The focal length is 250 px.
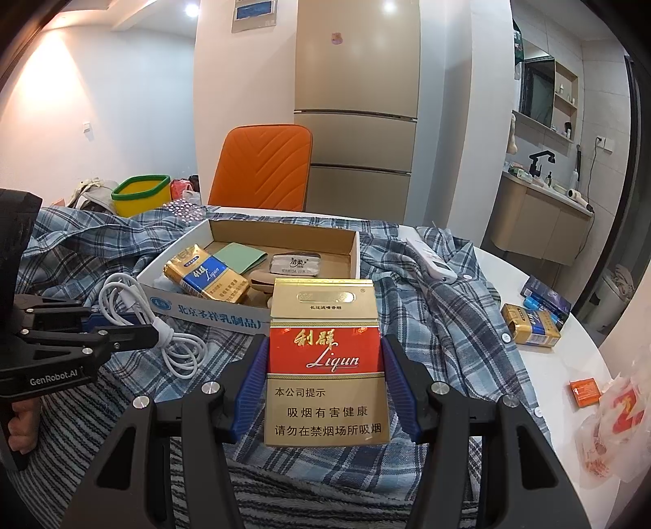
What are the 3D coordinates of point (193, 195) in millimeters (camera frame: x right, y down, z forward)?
(-1407, -838, 2293)

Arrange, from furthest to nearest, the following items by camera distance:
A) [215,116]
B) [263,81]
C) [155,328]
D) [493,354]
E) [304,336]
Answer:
[215,116] → [263,81] → [493,354] → [155,328] → [304,336]

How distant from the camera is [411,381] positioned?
81mm

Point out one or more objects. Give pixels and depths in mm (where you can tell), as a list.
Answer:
- coiled white cable [159, 326]
- orange chair [265, 167]: 658 mm
- bench [570, 366]
- small orange box [585, 392]
- red-and-gold cigarette pack [326, 362]: 110 mm
- gold pack [529, 326]: 219 mm

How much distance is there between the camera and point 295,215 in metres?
0.492

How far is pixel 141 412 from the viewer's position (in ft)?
0.178

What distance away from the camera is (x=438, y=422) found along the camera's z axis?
60mm

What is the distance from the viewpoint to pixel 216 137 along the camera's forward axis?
147.4 centimetres

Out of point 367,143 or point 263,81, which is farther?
point 263,81

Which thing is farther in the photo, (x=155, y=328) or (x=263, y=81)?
(x=263, y=81)

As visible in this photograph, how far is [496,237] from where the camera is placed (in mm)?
1172

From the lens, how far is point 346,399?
0.100 metres

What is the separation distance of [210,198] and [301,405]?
2.728 ft

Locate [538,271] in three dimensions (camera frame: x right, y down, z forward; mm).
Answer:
(1764, -24, 1507)

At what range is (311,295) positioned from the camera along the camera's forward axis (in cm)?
13.2

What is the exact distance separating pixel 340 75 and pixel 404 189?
579mm

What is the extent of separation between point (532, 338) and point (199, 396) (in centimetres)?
32.9
